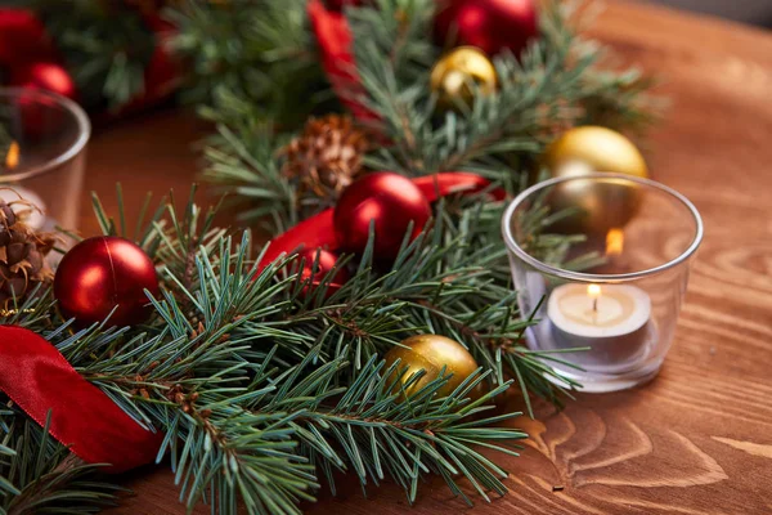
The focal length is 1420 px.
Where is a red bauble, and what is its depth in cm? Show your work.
Pixel: (106, 282)
Edge pixels: (54, 282), (157, 281)
Apparent span = √((157 - 54)² + (282 - 281)²) = 103 px
True span ≈ 3.6 cm
Distance = focal length · true span / apparent span = 1420 · 3.6 / 103 = 49.6 cm
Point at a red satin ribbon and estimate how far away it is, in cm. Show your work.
Pixel: (324, 225)
Edge pixels: (260, 262), (487, 179)
Apparent span = √((487 - 260)² + (262 - 179)²) = 242 px
True span ≈ 9.3 cm
Distance = focal length · true span / apparent span = 1420 · 9.3 / 242 = 54.6 cm
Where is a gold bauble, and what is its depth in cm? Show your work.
Pixel: (595, 193)
Edge pixels: (589, 126), (600, 237)
Apparent span = √((600 - 589)² + (237 - 126)²) = 112 px
True span ≈ 4.8 cm
Distance = focal length · true span / apparent span = 1420 · 4.8 / 112 = 60.9 cm
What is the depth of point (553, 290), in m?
0.516
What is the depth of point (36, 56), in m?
0.718
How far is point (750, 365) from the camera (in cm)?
54.0
